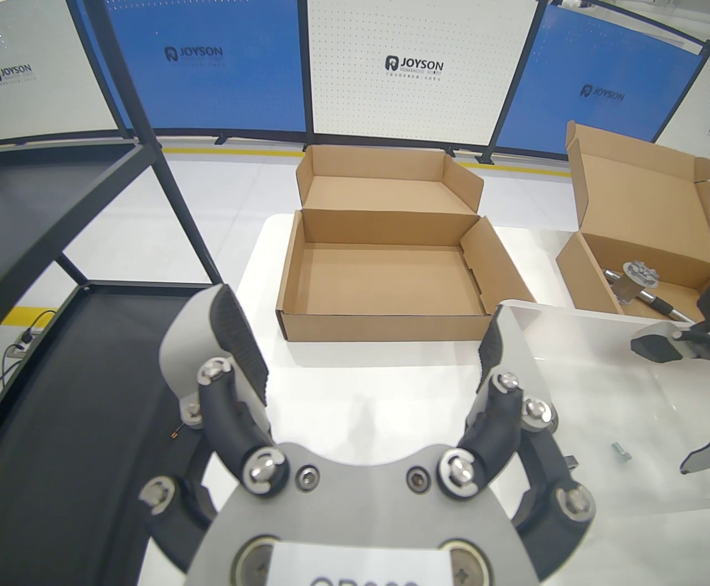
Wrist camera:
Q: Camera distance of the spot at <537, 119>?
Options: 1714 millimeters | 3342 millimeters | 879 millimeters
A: 1714 millimeters
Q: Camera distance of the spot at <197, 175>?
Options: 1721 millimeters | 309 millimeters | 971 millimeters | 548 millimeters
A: 1721 millimeters
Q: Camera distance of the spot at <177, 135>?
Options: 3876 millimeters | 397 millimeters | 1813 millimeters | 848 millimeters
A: 1813 millimeters
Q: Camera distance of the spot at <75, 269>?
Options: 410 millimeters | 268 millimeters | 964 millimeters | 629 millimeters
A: 629 millimeters
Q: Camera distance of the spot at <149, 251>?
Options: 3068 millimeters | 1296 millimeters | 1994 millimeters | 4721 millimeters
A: 1296 millimeters
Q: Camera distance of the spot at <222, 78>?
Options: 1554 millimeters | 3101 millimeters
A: 1554 millimeters
